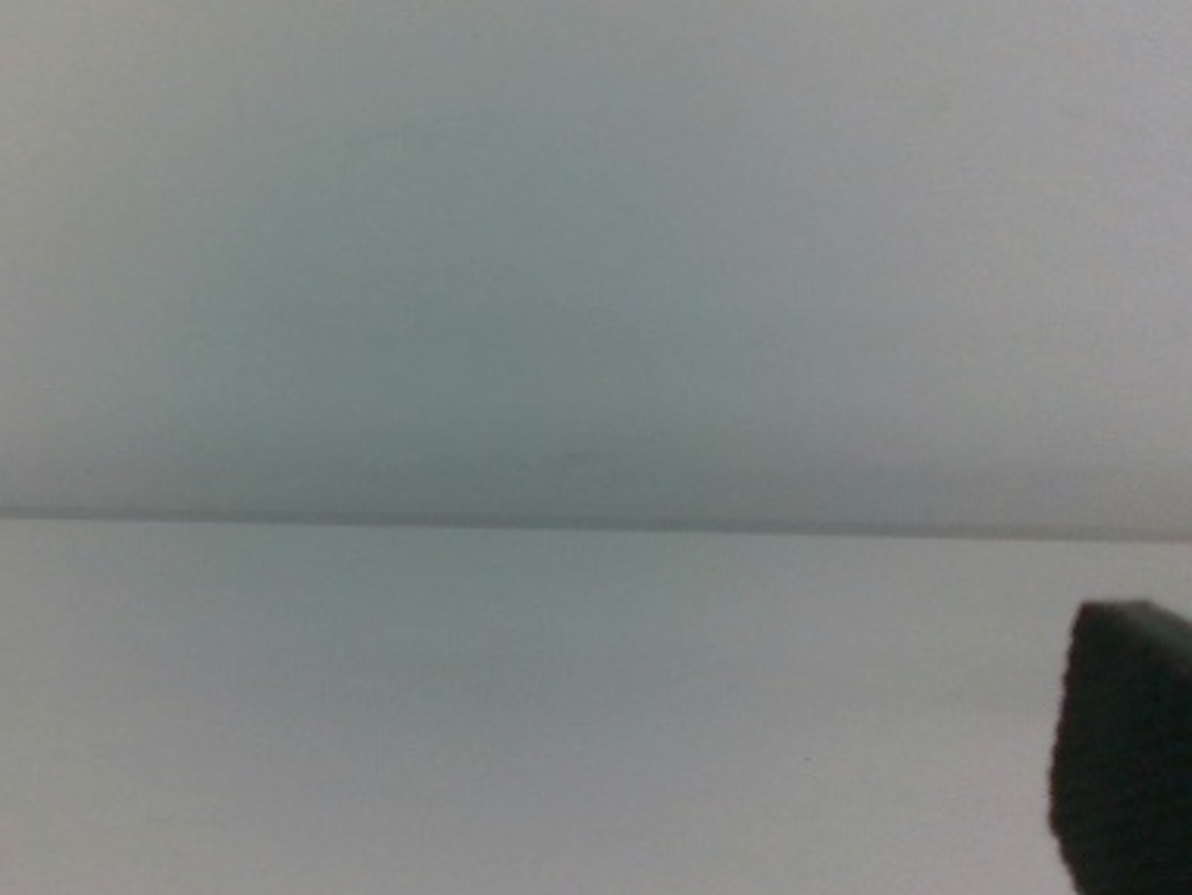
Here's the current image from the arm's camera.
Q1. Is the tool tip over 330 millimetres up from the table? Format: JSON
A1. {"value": false}

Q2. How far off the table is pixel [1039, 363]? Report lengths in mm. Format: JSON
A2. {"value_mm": 63}

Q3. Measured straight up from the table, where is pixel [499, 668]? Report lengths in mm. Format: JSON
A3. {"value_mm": 0}

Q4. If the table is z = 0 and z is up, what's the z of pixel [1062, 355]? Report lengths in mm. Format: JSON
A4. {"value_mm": 66}

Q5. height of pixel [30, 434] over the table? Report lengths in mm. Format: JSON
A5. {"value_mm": 19}

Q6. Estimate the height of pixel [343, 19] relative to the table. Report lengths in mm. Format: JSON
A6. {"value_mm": 205}

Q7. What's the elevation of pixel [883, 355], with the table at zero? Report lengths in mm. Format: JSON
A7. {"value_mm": 64}

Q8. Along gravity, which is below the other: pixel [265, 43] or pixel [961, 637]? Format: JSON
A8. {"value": "pixel [961, 637]"}

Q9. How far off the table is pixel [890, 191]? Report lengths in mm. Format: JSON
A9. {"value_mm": 139}

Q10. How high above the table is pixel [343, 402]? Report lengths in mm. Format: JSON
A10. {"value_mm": 36}

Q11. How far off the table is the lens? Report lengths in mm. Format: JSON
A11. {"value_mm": 276}

